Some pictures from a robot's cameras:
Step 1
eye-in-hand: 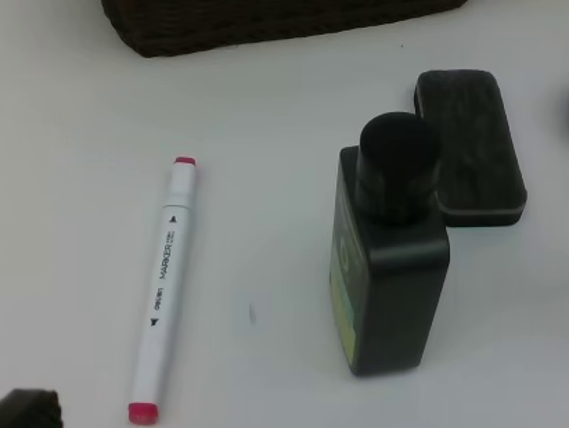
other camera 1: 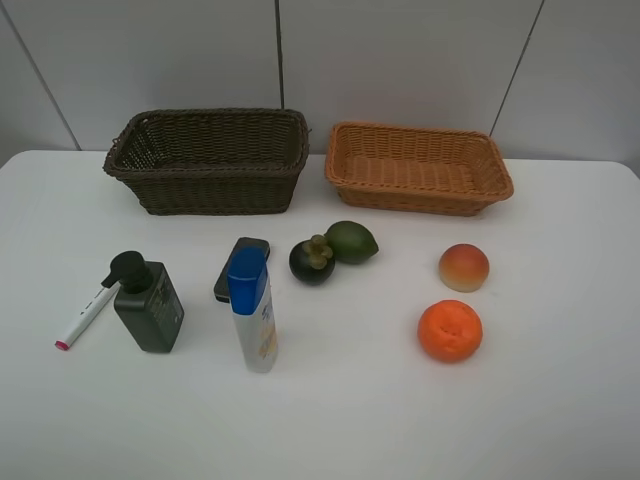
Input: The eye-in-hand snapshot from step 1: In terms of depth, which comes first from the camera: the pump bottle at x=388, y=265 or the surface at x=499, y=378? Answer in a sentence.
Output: Of the pump bottle at x=388, y=265 and the surface at x=499, y=378, the shallower in depth is the pump bottle at x=388, y=265.
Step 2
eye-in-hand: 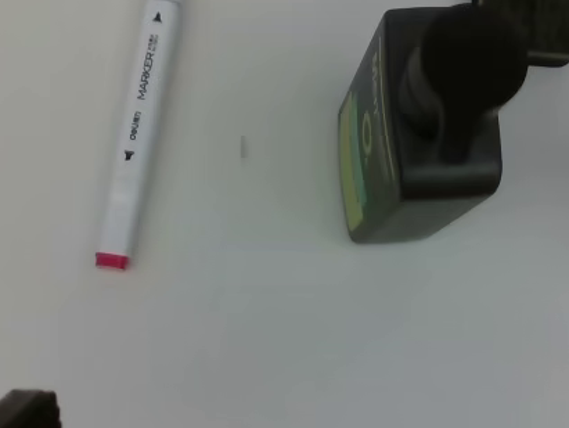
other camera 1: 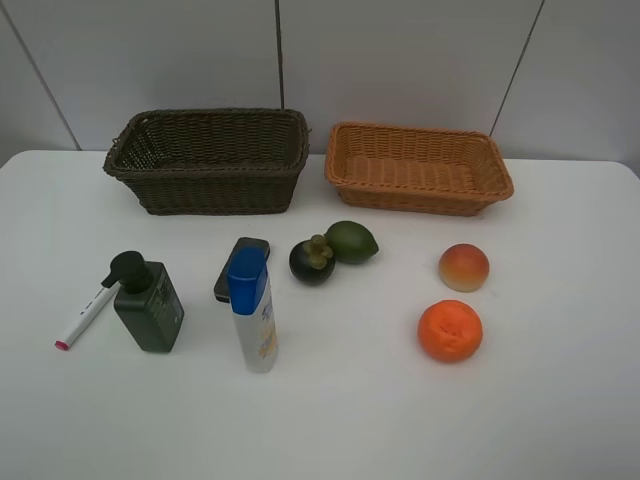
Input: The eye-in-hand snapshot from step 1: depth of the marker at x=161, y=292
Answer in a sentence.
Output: The distance between the lens and the marker at x=161, y=292 is 16.4in.
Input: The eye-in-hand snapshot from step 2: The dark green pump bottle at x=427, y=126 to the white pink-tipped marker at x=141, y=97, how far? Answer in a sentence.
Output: The distance separating the dark green pump bottle at x=427, y=126 and the white pink-tipped marker at x=141, y=97 is roughly 5.8in.
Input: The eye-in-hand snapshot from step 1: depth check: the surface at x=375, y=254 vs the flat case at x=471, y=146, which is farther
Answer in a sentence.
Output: Of the surface at x=375, y=254 and the flat case at x=471, y=146, the one with the larger depth is the flat case at x=471, y=146.
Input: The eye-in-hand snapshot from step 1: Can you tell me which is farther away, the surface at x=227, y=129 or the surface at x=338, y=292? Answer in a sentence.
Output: Ranking the surface at x=227, y=129 and the surface at x=338, y=292 by depth, the farther comes out as the surface at x=227, y=129.
